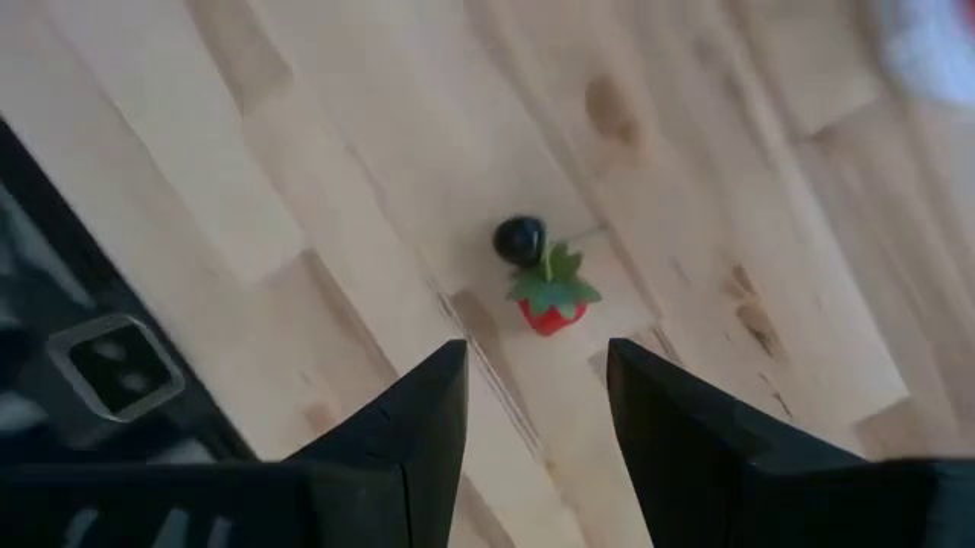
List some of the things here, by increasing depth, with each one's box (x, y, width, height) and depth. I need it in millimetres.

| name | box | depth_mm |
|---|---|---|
| red toy strawberry | [507, 244, 95, 92] | 226 |
| black round object | [494, 216, 53, 53] | 228 |

